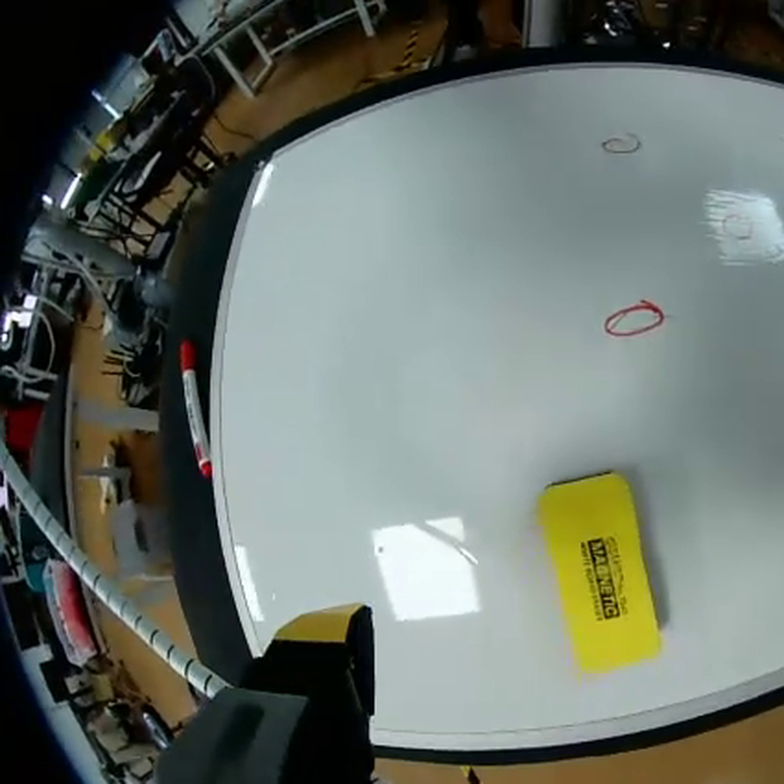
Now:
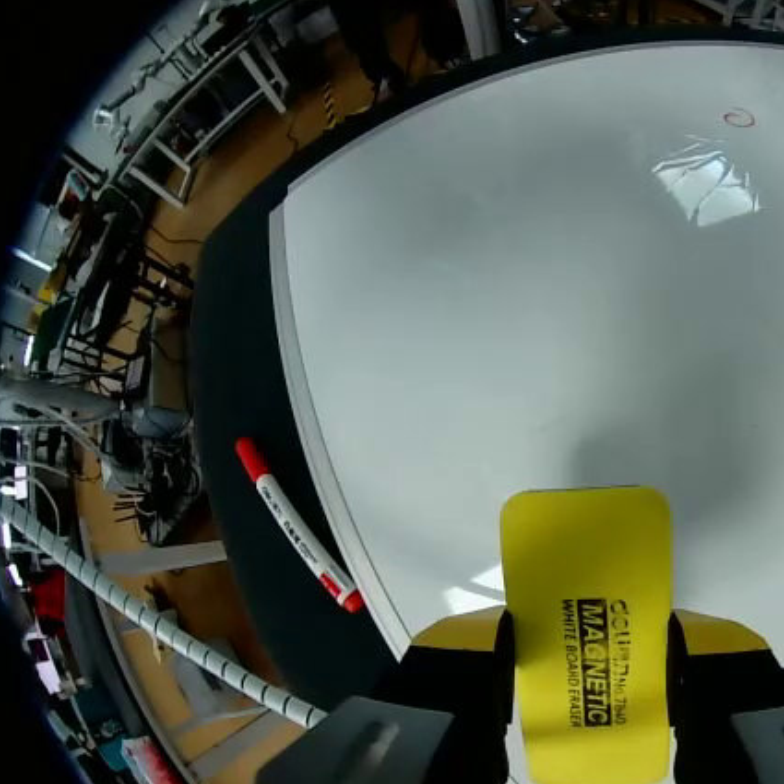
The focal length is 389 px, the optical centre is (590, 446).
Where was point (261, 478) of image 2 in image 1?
[186, 371]
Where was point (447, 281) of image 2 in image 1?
[312, 267]
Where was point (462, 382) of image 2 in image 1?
[292, 342]
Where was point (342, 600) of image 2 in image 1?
[201, 465]
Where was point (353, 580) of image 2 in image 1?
[211, 454]
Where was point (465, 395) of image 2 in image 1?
[291, 351]
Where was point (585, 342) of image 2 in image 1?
[362, 331]
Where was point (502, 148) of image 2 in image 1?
[396, 160]
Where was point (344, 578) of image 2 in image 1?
[206, 451]
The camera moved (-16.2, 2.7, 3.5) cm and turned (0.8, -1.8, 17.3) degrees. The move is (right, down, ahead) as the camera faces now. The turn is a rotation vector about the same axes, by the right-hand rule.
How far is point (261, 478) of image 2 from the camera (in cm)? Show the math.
Match in image 1: (186, 371)
Lens distortion: too large to triangulate
Estimated depth ≈ 18.5 cm
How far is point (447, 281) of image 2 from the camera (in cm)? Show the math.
Match in image 1: (312, 267)
Lens distortion: too large to triangulate
Estimated depth ≈ 19.9 cm
